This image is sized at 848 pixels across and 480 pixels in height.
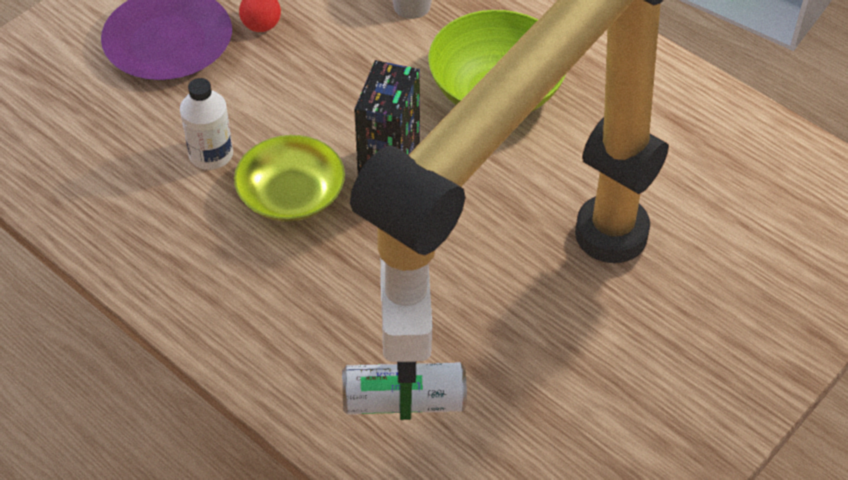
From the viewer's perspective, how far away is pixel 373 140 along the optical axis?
1850 millimetres

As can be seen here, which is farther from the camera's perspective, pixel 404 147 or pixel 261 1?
pixel 261 1

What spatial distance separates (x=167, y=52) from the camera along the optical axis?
2.101m

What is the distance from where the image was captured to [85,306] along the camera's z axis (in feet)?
8.664

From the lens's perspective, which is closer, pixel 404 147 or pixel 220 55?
pixel 404 147

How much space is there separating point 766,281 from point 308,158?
633mm

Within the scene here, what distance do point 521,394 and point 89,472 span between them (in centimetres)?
98.9

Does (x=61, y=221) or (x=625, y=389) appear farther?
(x=61, y=221)

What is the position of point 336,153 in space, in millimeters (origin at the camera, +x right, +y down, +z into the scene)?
(-118, -117, 1938)

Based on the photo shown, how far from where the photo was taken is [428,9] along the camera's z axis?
84.84 inches

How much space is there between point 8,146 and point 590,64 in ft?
2.745

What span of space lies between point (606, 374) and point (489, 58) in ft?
1.813

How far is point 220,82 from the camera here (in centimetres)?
206.9

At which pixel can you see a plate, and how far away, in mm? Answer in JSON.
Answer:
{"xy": [166, 37], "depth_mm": 2120}

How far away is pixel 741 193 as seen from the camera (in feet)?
6.378

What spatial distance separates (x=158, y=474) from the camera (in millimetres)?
2427

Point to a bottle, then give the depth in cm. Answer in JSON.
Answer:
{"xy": [206, 126], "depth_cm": 190.0}

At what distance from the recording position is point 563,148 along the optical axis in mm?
1993

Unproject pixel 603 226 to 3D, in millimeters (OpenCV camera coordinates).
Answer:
(231, -17, 1846)
